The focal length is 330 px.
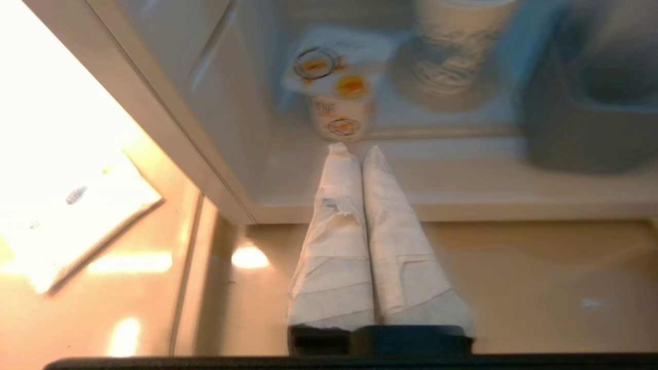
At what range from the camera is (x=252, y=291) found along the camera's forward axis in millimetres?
277

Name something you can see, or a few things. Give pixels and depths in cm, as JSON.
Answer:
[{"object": "paper cup", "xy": [455, 47], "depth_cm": 23.2}, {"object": "dark container", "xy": [581, 118], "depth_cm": 18.0}]

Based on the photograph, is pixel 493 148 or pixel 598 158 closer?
pixel 598 158

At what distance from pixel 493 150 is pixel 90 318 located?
1.160 ft

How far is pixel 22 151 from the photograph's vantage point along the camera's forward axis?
37.6cm

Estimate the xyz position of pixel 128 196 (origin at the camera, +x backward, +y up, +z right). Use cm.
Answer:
(-32.4, -1.0, -19.5)

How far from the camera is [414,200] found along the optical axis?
247mm

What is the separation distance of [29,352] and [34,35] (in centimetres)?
45.3

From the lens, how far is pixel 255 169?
24.8cm

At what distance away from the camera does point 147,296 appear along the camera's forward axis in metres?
0.28

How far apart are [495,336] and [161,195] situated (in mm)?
316

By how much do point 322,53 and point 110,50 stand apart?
0.13 meters

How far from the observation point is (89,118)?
38.9 centimetres

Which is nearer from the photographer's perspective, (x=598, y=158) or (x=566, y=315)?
(x=598, y=158)

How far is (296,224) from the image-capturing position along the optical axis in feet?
0.98

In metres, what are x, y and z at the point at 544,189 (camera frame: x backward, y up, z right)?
(-0.239, -0.003, 0.155)

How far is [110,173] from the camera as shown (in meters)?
0.34
